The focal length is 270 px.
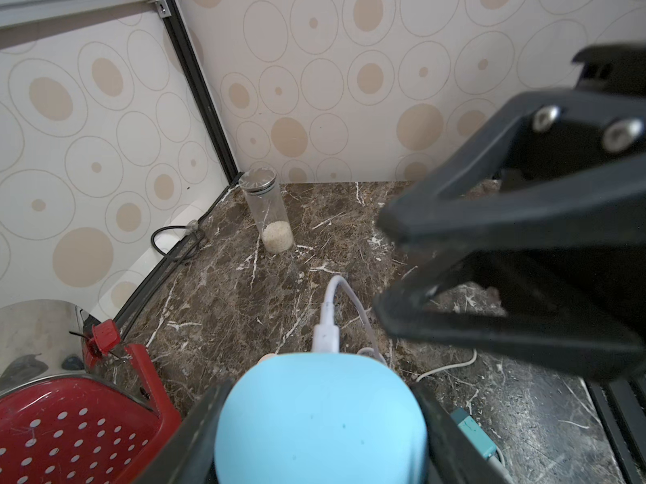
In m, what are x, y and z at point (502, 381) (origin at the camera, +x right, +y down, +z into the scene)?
(0.223, 0.162, 0.342)

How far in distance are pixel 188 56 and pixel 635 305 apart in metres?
0.824

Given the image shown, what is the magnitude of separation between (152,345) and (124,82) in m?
0.482

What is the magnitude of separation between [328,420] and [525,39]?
709mm

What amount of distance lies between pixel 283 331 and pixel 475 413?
275 millimetres

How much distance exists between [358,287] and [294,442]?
0.415 meters

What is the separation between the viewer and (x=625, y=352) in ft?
0.281

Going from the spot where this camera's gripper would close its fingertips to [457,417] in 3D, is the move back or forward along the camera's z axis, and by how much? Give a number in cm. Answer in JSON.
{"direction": "forward", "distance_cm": 20.9}

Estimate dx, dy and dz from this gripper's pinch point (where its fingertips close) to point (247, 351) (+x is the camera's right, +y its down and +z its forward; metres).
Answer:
(-0.117, 0.110, 0.328)

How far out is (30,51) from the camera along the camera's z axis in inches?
15.57

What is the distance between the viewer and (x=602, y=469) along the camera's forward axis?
27.6 centimetres

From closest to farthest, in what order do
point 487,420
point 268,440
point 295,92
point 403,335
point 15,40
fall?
1. point 268,440
2. point 403,335
3. point 487,420
4. point 15,40
5. point 295,92

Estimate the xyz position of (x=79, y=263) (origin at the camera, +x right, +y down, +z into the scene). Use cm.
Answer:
(-45.0, 3.7, 49.0)

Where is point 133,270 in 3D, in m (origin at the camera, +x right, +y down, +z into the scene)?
(-0.423, 0.060, 0.596)

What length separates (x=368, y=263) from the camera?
1.663 feet

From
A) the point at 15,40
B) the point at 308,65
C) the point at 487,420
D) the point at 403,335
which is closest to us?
the point at 403,335

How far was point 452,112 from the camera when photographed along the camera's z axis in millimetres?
619

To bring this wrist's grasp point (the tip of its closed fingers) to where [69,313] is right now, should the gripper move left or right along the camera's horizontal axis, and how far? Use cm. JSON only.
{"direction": "left", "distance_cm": 29.9}

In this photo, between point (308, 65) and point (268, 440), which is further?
point (308, 65)

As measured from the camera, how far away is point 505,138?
0.301 ft

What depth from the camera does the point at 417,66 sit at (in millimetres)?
577

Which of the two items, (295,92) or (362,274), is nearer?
(362,274)

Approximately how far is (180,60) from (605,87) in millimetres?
798

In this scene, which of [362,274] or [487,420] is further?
[362,274]

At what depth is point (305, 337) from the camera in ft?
1.386

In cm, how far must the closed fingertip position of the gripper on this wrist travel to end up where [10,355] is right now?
32.7

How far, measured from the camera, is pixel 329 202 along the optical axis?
66.2 cm
